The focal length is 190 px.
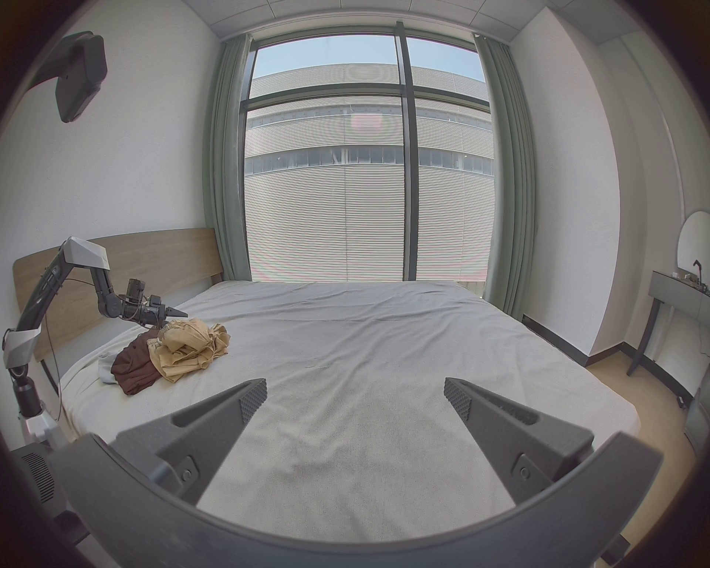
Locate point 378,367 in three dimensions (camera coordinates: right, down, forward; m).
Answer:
(0.069, 0.243, 0.527)

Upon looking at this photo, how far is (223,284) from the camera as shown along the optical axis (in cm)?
138.5

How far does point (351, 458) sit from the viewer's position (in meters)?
0.274

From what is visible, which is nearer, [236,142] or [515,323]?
[515,323]

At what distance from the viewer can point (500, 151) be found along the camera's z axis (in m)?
1.112

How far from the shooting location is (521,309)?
1.377 metres

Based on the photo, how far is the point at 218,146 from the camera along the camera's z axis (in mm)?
1133

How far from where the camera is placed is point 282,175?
1423 millimetres

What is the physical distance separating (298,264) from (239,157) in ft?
3.574

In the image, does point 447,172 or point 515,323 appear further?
point 447,172

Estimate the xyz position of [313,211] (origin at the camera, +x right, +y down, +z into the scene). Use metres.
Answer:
(-0.333, -0.597, 1.500)

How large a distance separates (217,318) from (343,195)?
124.8 centimetres

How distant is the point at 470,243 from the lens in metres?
1.435

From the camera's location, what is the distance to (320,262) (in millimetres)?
1603

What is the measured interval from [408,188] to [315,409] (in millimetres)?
1504

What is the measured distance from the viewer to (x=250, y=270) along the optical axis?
1.534 meters

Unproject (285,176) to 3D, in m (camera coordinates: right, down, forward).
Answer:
(-0.575, -0.903, 1.425)

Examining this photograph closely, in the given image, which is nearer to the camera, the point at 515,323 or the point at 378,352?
the point at 378,352

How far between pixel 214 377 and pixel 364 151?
171.8 cm

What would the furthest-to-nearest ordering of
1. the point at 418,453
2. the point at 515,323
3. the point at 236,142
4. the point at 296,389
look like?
the point at 236,142
the point at 515,323
the point at 296,389
the point at 418,453

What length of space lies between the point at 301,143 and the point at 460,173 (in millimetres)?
1344

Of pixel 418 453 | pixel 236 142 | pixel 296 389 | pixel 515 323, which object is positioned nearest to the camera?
pixel 418 453

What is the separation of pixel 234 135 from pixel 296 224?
94.3 cm
